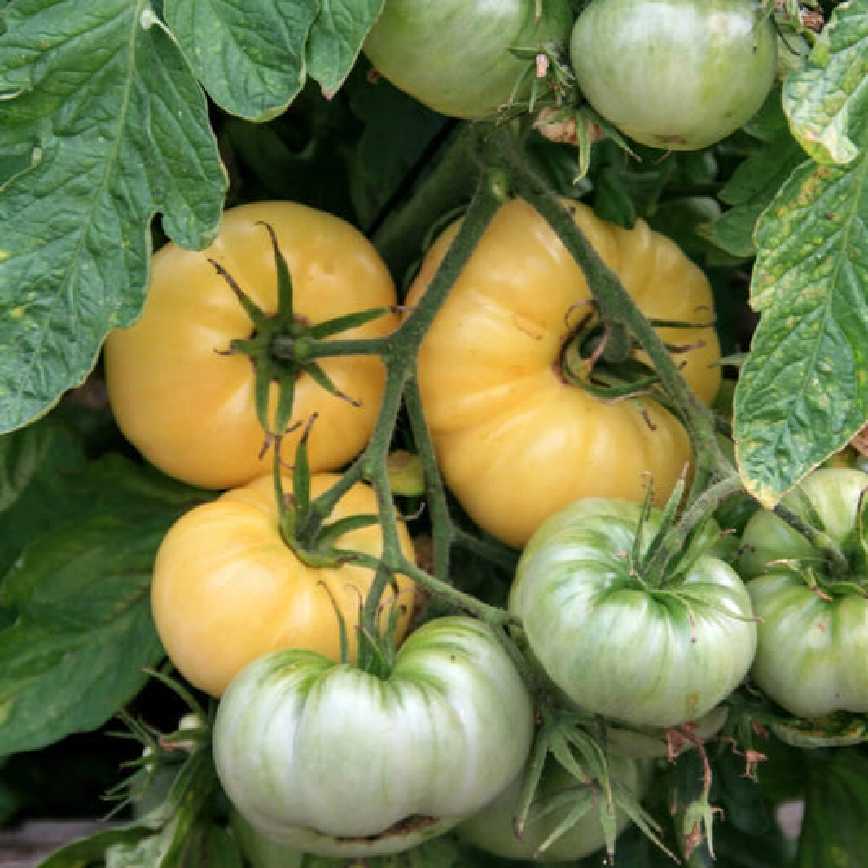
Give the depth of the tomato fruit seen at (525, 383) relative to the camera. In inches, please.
23.8 in
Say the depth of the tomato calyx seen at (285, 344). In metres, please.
0.600 m
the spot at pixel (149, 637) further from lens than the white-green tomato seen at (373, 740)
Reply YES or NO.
YES
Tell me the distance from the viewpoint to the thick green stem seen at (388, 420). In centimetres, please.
58.4 cm
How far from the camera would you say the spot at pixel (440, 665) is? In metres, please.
0.531 m
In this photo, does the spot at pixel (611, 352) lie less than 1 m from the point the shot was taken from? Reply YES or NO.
YES
